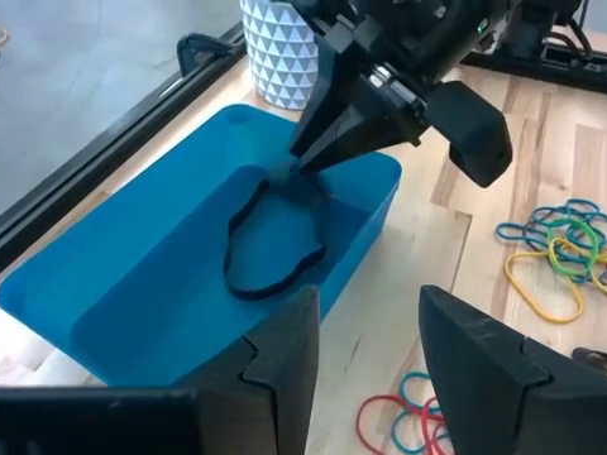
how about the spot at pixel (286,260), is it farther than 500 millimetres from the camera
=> no
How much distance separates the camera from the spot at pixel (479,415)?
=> 69 millimetres or so.
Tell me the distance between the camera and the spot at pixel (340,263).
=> It's about 285 millimetres away.
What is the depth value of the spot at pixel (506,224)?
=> The spot at pixel (506,224) sits about 369 millimetres away.
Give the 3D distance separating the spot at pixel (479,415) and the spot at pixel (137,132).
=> It comes to 469 millimetres.
